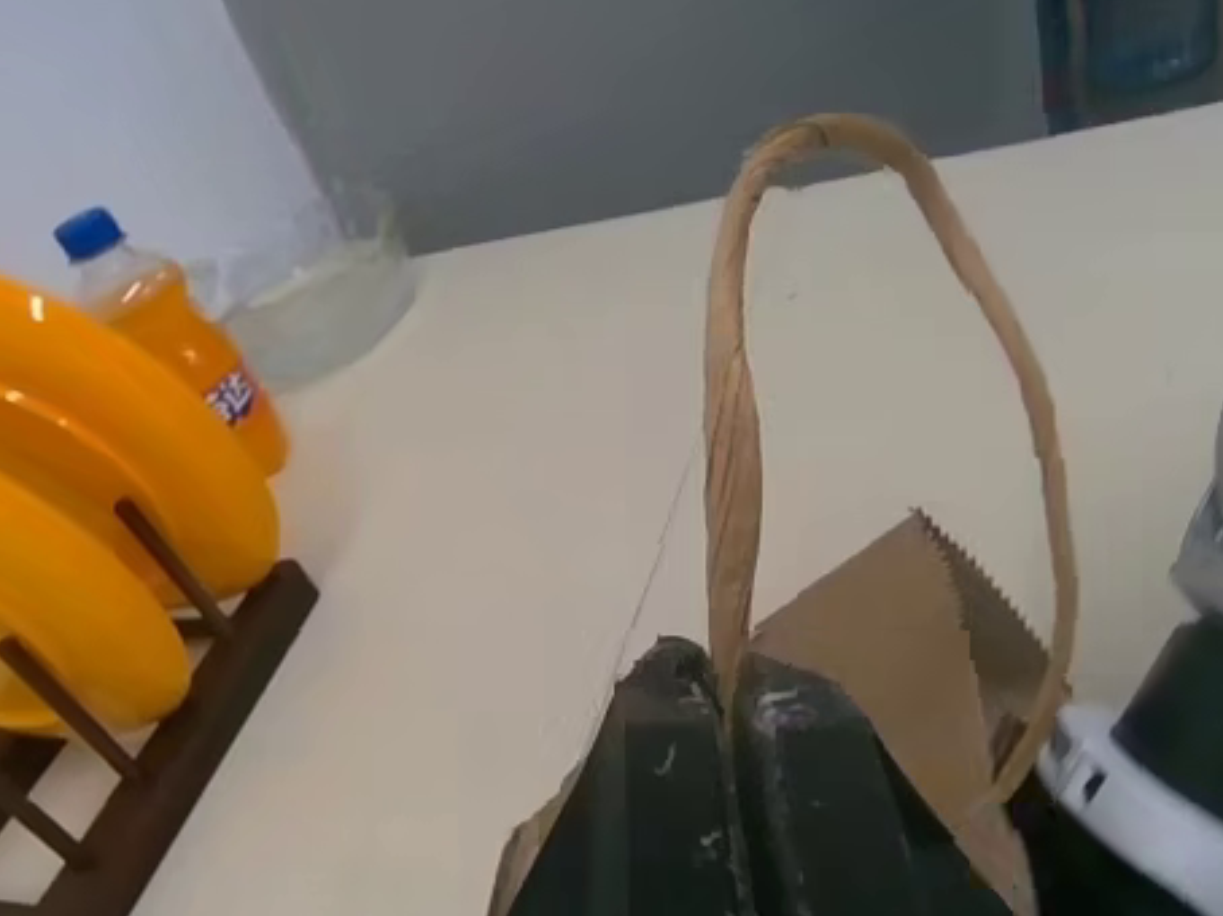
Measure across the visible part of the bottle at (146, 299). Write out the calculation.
True size: about 13.5 cm
Edge pixels: (63, 224), (279, 420)
Size in pixels = sqrt((279 - 63)^2 + (420 - 224)^2) = 292 px
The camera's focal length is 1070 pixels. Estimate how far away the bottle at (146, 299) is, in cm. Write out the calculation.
Distance = focal length * true size / size in pixels = 1070 * 13.5 / 292 = 49.5 cm
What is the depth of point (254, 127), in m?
0.748
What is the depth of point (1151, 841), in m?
0.173
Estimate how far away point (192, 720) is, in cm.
41.7
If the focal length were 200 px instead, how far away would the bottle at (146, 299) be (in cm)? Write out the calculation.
Distance = focal length * true size / size in pixels = 200 * 13.5 / 292 = 9.2 cm
